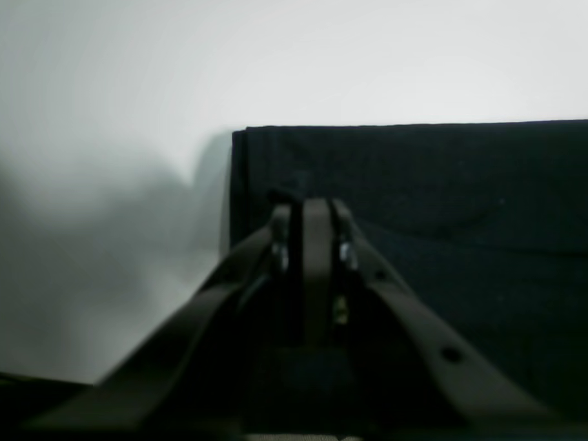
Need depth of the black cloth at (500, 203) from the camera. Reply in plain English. Roughly 18.9 cm.
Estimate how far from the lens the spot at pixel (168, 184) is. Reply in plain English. Looks like 23.6 cm.
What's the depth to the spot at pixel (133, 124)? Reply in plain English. Approximately 24.1 cm.
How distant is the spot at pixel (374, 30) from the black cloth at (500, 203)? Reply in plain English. I get 13.4 cm.
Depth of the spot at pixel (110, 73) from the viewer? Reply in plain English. It's about 24.3 cm away.
